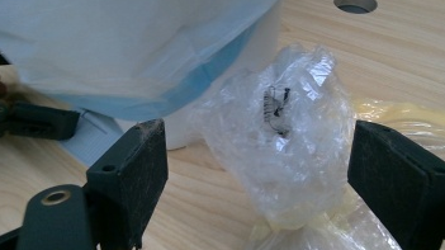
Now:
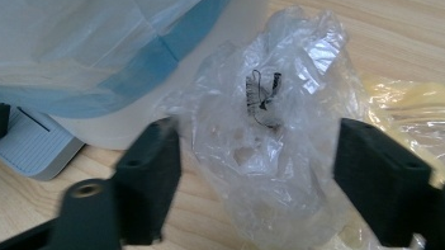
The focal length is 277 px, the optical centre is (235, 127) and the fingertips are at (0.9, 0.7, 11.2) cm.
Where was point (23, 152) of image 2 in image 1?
[87, 149]
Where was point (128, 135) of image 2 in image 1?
[174, 135]
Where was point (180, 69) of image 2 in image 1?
[212, 87]
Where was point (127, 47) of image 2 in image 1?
[182, 71]
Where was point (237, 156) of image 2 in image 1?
[253, 152]
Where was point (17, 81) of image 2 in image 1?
[110, 91]
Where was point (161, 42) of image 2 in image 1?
[203, 68]
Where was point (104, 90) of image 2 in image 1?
[163, 99]
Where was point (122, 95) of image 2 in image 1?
[172, 104]
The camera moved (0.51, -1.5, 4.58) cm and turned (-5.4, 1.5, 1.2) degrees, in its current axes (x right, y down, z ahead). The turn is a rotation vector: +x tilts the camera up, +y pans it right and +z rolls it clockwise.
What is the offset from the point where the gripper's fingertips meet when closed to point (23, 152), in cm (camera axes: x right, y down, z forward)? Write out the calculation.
Match in image 1: (87, 149)
Lens distortion: small
With the camera's turn undone = (87, 149) rotated by (5.4, -1.5, -1.2) degrees = (78, 126)
Disparity in x = 78 - 23 = 55 px
Pixels from centre = 78 - 235 = -157 px
Depth = (focal length × move right - pixels from centre × move ahead) / disparity = (277 × 0.51 - (-157) × 4.58) / 55 = (141.27 - (-719.06)) / 55 = 860.33 / 55 = 15.6 cm
Right of the camera ≈ -12.1 cm
Down from the camera ≈ 1.4 cm
From the fingertips = (right, down, depth) - fingertips = (-12.1, 1.4, 15.6) - (0.9, 0.7, 11.2) = (-13.0, 0.7, 4.4) cm
Between the fingers? no
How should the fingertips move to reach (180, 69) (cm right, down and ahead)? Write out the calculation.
Match in image 1: (212, 87)
Lens distortion: small
With the camera's turn undone = (212, 87) rotated by (5.4, -1.5, -1.2) degrees = (203, 60)
Disparity in x = 203 - 180 = 23 px
Pixels from centre = 203 - 235 = -32 px
Depth = (focal length × move right - pixels from centre × move ahead) / disparity = (277 × 0.51 - (-32) × 4.58) / 23 = (141.27 - (-146.56)) / 23 = 287.83 / 23 = 12.5 cm
Right of the camera = (x - centre x) × depth / focal length = (180 - 235) × 12.5 / 277 = -2.5 cm
Down from the camera = (y - centre y) × depth / focal length = (69 - 127) × 12.5 / 277 = -2.6 cm
From the fingertips = (right, down, depth) - fingertips = (-2.5, -2.6, 12.5) - (0.9, 0.7, 11.2) = (-3.4, -3.3, 1.3) cm
Between the fingers? no
